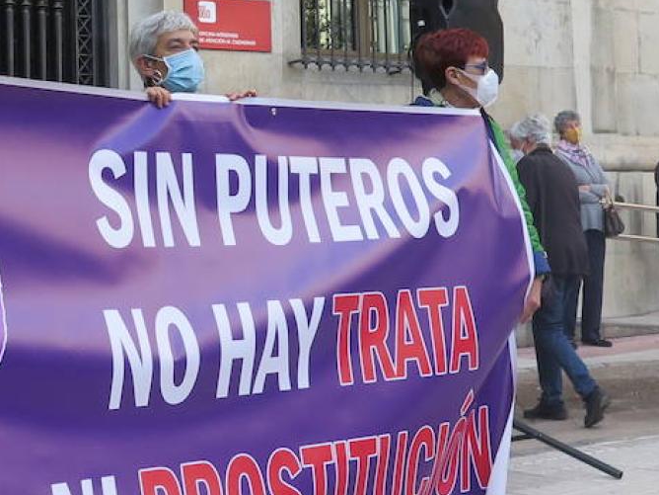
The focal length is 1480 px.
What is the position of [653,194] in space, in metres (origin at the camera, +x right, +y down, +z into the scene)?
(3.13, -0.52, 14.52)

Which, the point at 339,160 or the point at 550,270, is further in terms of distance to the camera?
the point at 550,270

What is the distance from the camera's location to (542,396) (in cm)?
894

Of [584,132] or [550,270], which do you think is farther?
[584,132]

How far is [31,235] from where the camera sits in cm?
388

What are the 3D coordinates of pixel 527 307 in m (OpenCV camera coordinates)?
(0.72, 0.22, 5.44)

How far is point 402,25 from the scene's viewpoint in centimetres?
1320

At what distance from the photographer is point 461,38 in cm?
578

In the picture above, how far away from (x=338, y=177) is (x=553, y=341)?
3919 mm

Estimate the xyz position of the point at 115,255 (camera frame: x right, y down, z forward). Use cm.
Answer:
(-59, 2, 407)

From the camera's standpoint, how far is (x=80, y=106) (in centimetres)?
408

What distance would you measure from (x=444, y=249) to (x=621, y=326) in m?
8.76

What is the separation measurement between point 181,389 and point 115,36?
296 inches

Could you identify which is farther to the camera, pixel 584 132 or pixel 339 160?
pixel 584 132

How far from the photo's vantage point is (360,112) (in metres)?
4.97

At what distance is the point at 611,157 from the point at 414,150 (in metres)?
9.27

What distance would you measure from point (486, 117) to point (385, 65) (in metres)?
7.37

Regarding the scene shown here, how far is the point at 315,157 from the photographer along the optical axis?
4.76 m

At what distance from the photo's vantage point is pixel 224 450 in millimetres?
4285

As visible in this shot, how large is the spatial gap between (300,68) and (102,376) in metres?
8.48

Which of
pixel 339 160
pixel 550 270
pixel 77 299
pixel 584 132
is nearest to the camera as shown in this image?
pixel 77 299

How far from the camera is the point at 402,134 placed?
5118 millimetres

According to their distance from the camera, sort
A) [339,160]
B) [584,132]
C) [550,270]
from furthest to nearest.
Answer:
[584,132] > [550,270] > [339,160]
